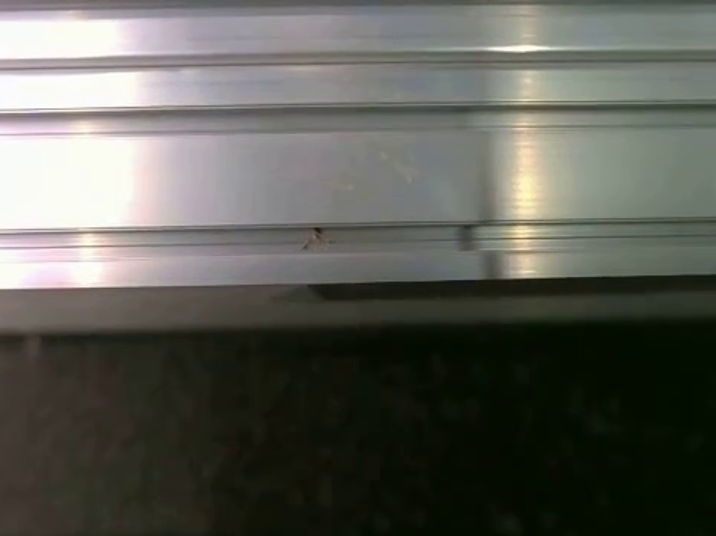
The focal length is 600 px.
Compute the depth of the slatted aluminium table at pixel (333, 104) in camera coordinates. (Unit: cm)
About 19.6 centimetres

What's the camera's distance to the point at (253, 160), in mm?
About 198 millimetres

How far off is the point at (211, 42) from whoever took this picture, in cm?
About 19.2 centimetres

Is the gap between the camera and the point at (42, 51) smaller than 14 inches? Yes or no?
Yes

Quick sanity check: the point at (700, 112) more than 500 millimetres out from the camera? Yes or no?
No

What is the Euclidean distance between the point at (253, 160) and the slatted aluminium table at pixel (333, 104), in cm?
About 3.3 centimetres

